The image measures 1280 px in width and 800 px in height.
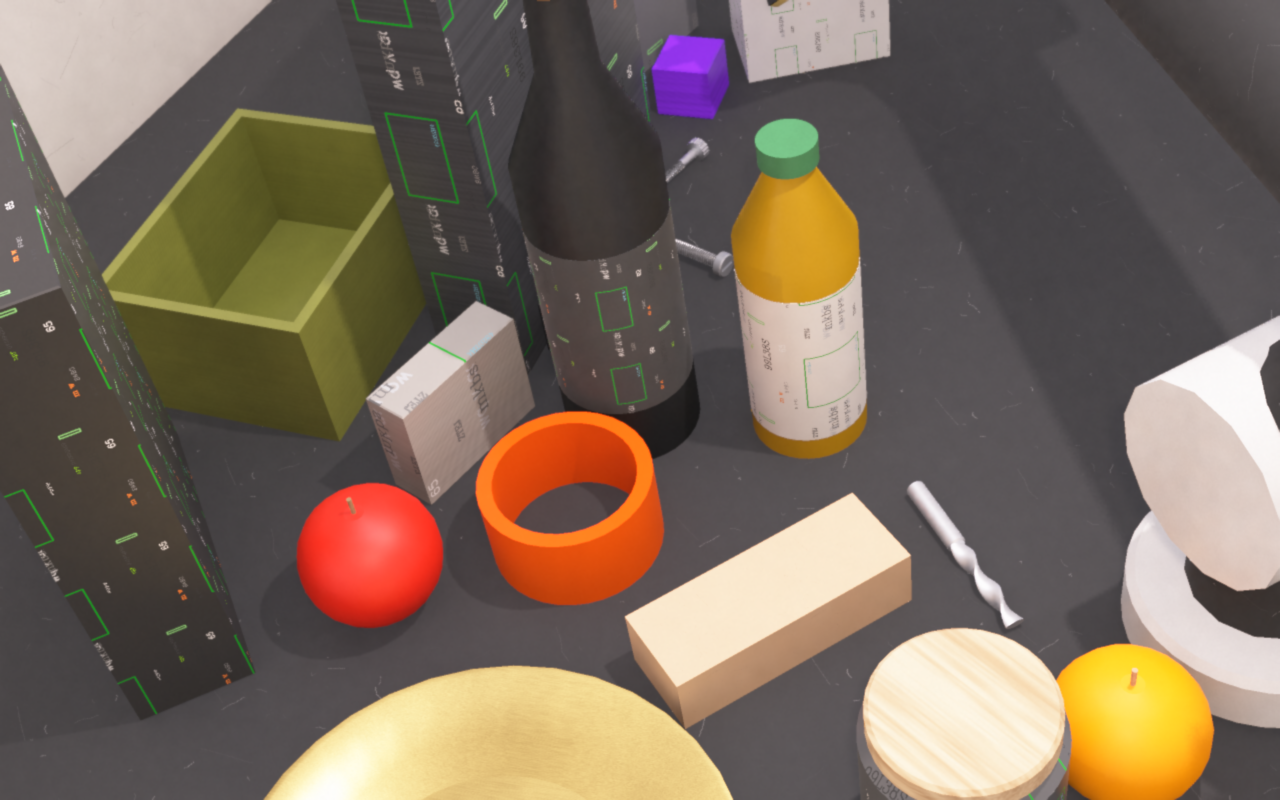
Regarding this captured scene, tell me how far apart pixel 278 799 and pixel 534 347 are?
0.317 m

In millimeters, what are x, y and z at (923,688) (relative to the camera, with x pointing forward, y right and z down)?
(694, 116, 118)

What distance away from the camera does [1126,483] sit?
0.887 meters

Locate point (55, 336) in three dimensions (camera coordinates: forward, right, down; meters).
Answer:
(0.695, -0.239, -0.026)

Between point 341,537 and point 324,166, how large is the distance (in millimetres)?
322

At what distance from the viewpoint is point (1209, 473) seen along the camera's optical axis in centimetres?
70.1

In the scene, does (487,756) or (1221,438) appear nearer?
(1221,438)

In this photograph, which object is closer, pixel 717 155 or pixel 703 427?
pixel 703 427

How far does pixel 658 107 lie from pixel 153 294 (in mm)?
360

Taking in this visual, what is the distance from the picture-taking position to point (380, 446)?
975 mm

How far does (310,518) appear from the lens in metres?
0.863

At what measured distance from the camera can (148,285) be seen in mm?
1008

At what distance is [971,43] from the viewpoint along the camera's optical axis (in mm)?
1170

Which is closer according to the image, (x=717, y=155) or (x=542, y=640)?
(x=542, y=640)

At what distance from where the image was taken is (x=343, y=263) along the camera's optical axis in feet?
3.135

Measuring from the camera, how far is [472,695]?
2.710 ft

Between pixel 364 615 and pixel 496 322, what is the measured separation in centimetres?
18.0

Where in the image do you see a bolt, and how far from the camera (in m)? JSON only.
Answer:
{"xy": [694, 152], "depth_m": 1.111}
